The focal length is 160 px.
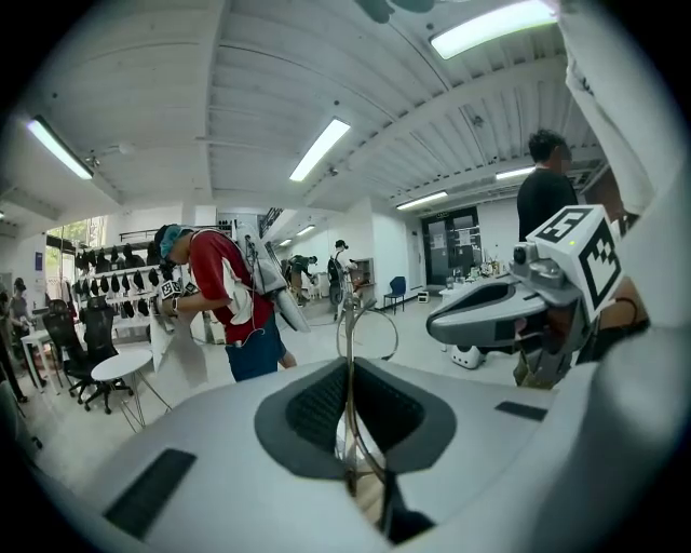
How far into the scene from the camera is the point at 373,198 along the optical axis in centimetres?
361.2

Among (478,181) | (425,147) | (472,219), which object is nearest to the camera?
(425,147)

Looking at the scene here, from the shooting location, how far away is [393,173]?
270.9cm

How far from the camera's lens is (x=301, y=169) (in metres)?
1.806

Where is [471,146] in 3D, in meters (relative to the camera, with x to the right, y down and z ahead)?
(1.898, -2.003, 1.686)

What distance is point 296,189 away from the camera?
306.7 centimetres

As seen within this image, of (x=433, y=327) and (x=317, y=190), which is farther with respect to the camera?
(x=317, y=190)

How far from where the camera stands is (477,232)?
371.0 cm

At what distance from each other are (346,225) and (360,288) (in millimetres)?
1805

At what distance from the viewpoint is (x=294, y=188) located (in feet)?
9.893

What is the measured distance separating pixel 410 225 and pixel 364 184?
7.033ft

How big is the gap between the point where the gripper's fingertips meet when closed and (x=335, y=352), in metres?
2.237

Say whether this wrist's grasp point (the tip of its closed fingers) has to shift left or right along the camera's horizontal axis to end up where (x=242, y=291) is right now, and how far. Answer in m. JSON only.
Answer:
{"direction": "left", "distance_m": 0.539}

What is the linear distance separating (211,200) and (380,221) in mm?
3673

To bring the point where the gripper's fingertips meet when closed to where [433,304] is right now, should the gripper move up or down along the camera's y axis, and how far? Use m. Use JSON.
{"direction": "down", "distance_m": 0.597}

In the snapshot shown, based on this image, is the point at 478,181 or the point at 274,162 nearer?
the point at 274,162

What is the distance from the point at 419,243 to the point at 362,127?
3.905m

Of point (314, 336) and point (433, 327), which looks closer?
point (433, 327)

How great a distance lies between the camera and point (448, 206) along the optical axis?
3.822 metres

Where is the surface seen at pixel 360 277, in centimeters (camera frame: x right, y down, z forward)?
(33.1, -1.9, 388.9)

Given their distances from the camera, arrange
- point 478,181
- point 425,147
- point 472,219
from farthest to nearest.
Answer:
1. point 472,219
2. point 478,181
3. point 425,147

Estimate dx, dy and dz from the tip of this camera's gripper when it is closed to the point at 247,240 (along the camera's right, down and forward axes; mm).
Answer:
(-535, -255, 669)

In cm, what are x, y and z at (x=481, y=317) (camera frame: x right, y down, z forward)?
(11.4, 3.3, 11.3)

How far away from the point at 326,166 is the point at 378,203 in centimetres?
173.0

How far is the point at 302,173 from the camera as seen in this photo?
6.233 feet

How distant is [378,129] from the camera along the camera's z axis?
1.600 m

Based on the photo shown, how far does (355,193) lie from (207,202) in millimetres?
3157
